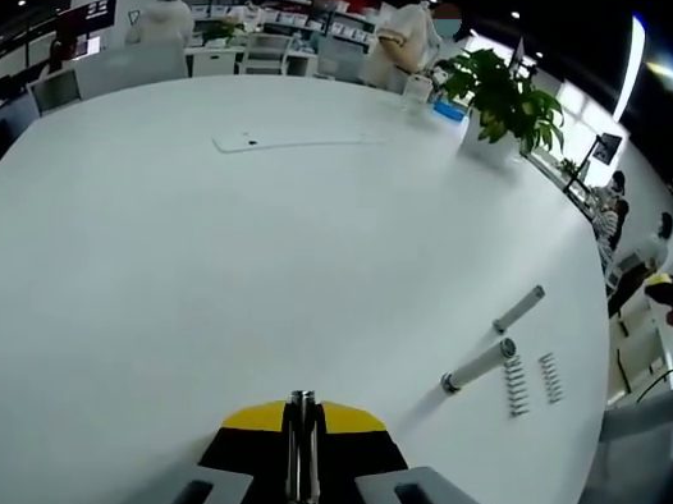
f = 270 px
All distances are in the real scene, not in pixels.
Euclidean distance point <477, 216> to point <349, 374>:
32.0 cm
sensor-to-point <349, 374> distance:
14.9 cm
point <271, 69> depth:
229.6 cm
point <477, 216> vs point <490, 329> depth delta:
15.3 cm
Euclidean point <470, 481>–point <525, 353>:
14.0 cm
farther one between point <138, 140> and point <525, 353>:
point <138, 140>
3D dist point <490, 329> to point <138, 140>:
48.2 cm
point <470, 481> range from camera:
11.0 cm
